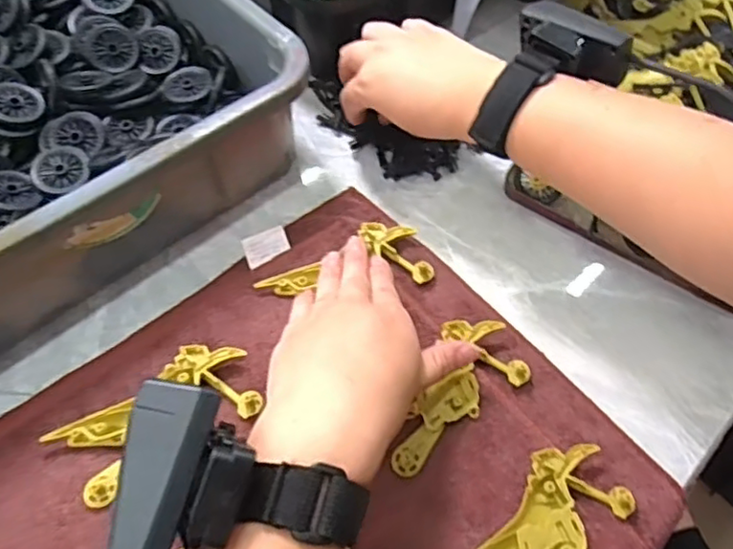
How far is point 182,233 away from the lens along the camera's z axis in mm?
447

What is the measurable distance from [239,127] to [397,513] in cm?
24.4

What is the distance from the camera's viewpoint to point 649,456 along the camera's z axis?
0.372m

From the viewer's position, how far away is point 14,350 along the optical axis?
0.417 meters

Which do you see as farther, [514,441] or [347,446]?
[514,441]

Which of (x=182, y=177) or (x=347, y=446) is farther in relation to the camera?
(x=182, y=177)

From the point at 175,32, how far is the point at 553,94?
0.325m

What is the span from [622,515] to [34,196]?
1.375ft

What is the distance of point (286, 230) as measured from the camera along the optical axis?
44.4 centimetres

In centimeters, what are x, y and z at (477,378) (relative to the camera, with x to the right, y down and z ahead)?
(7.0, 6.1, 39.2)

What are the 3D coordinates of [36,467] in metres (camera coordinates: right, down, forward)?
(-0.173, 0.100, 0.376)

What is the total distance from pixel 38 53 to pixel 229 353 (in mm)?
281

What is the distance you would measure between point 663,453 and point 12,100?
1.615 feet

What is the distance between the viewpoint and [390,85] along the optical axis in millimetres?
389

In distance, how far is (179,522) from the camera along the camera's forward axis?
0.239 m

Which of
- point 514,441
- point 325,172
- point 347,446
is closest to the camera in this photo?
point 347,446

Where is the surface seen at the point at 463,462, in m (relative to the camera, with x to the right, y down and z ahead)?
(0.057, 0.103, 0.368)

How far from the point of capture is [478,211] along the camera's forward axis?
45.9 cm

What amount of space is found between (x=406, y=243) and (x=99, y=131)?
9.39 inches

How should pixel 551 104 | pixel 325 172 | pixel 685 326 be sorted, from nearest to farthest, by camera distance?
pixel 551 104
pixel 685 326
pixel 325 172

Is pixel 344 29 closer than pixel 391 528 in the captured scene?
No

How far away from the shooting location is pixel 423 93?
1.249ft

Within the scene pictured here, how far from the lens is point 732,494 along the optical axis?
3.576ft
